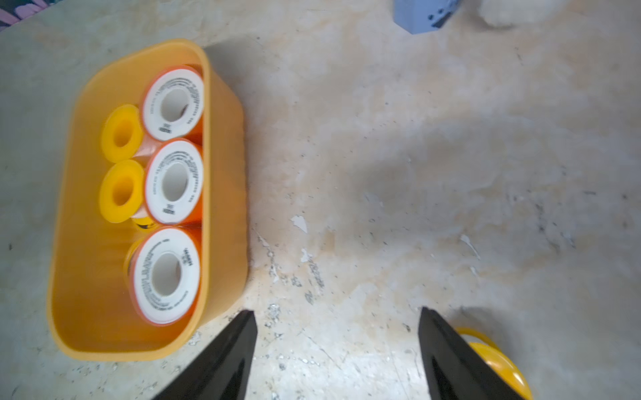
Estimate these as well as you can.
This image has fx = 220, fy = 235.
Q1. Should someone behind the camera, looking the same way, grab the shallow yellow-orange plastic storage box at (98, 329) with their right or left hand if they want to reach across their body?
A1. Right

Q2. To look directly at the shallow yellow-orange plastic storage box at (98, 329), should a person facing the camera head-on turn left or right?
A2. Right

